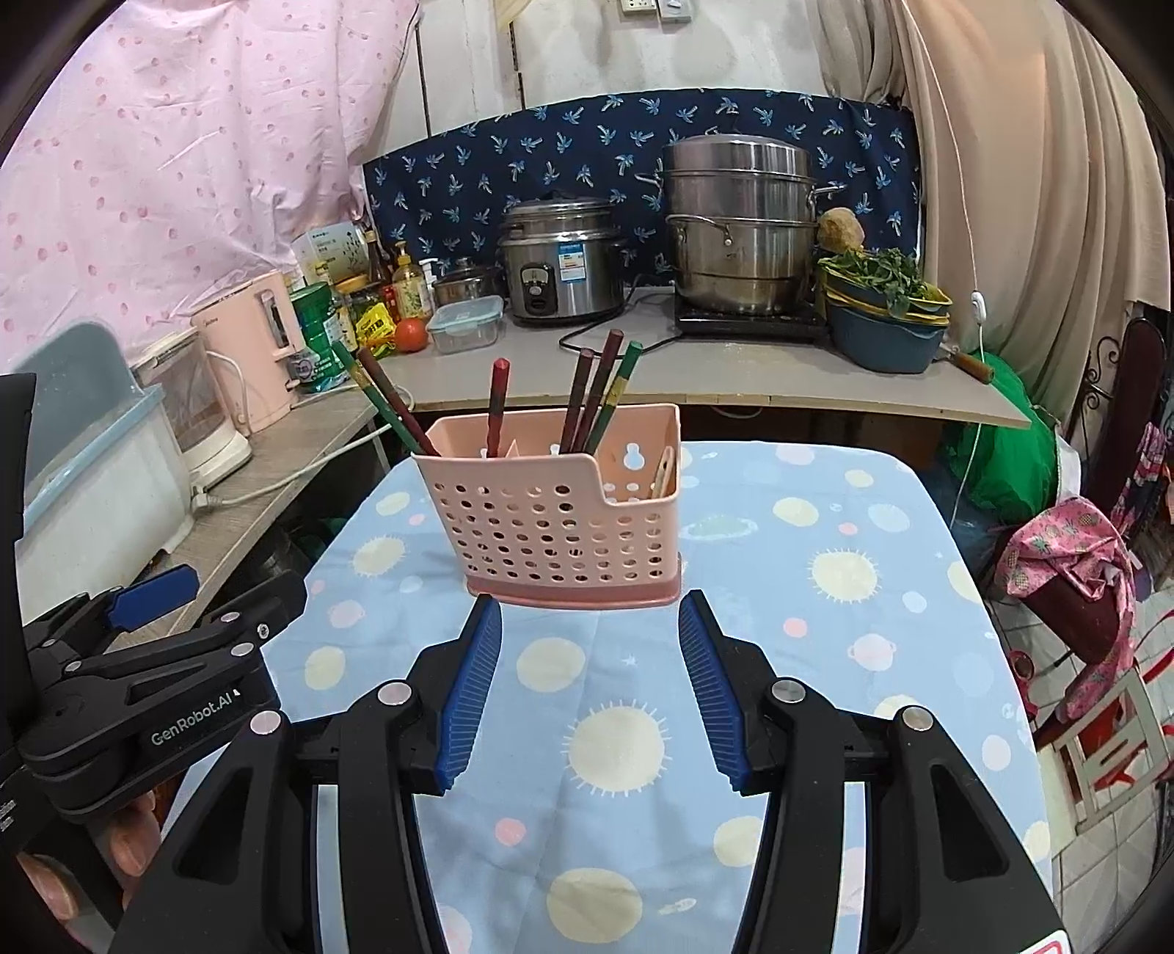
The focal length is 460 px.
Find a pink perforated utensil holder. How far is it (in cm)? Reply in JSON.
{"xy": [552, 531], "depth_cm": 31.9}
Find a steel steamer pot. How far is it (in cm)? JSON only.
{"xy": [739, 197], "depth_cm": 59.1}
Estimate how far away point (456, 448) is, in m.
0.361
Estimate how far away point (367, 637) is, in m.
0.355
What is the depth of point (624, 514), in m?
0.302
